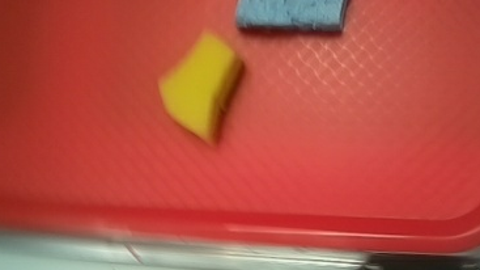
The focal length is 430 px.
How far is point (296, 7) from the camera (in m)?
0.271
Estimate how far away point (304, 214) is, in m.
0.278
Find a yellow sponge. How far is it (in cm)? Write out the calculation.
Pixel: (204, 85)
Edge pixels: (177, 123), (237, 55)
Span in the image = sqrt((237 - 177)^2 + (123 - 55)^2) = 91 px
Actual span: about 5.8 cm
Depth = focal length * actual span / span in the image = 430 * 5.8 / 91 = 27.4 cm
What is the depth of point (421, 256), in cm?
26.0
